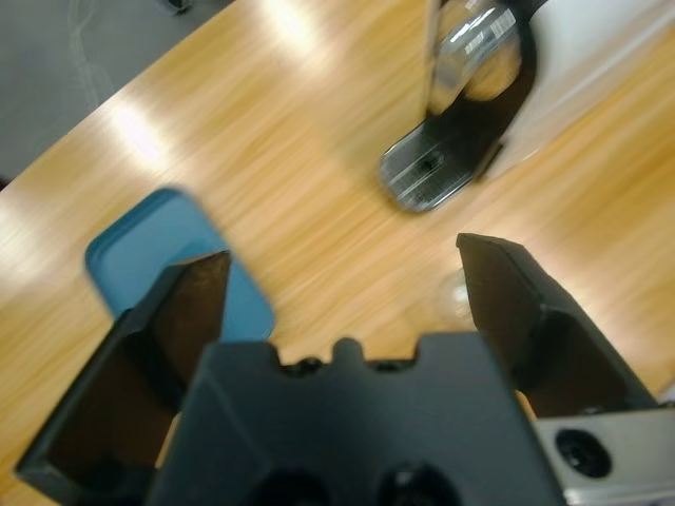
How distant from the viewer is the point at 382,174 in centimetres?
34.5

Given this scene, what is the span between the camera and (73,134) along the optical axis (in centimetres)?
42.8

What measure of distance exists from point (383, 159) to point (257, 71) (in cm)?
21.7

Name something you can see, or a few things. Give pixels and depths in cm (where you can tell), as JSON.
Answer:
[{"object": "teal tray", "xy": [158, 234], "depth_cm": 39.5}, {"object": "glass tumbler", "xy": [456, 300]}]

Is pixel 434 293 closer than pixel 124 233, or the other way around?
pixel 434 293

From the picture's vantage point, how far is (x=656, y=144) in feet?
1.104

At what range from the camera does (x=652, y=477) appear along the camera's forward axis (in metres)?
0.042

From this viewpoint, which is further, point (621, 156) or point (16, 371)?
point (16, 371)

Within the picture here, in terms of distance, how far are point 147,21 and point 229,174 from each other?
155.7 cm

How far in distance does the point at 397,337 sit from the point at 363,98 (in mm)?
292

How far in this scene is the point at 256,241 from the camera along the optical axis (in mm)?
380

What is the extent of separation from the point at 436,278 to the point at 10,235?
0.579 metres

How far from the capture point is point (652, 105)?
1.124 ft

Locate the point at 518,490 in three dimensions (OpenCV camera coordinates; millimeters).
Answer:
(21, 27, 38)

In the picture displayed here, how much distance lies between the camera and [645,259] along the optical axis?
0.322 metres

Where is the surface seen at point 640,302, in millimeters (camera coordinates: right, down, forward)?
(306, 30, 318)

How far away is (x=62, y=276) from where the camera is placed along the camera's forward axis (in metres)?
0.407

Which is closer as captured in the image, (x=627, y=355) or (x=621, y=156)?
(x=627, y=355)
